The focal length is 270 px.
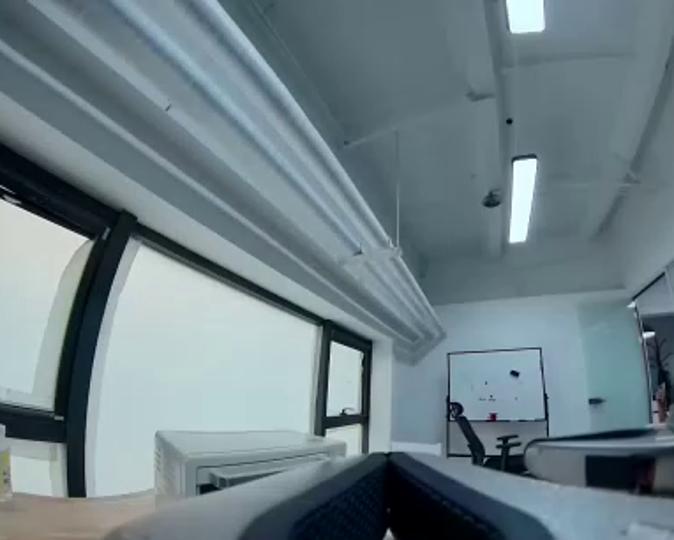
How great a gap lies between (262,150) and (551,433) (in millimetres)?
3532

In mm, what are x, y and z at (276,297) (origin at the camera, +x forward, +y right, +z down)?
(1828, -421, 182)

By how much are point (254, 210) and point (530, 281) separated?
331.6 cm

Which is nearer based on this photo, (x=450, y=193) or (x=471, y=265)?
(x=450, y=193)

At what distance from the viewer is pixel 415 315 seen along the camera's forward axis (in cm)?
260.4

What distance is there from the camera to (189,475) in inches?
13.43

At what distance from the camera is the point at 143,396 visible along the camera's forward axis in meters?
1.013

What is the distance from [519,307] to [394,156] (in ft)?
7.713

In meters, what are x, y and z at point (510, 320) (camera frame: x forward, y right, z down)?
(2.826, 2.145, 0.567)

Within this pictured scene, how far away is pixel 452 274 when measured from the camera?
351.0 centimetres

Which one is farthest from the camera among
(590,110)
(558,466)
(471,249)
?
(471,249)

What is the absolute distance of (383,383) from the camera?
2597mm

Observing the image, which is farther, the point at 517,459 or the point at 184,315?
the point at 517,459

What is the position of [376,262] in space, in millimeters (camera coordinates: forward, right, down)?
(1767, 262, -56)

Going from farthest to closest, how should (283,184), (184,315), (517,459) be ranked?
(517,459) > (184,315) > (283,184)

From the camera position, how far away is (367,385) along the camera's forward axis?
263.7cm

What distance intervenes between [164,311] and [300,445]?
3.409ft

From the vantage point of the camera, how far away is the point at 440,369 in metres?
2.955

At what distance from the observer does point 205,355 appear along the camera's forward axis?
53.11 inches

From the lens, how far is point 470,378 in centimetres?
265.4

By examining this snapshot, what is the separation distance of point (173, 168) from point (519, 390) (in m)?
3.425

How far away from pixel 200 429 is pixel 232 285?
2.725 ft
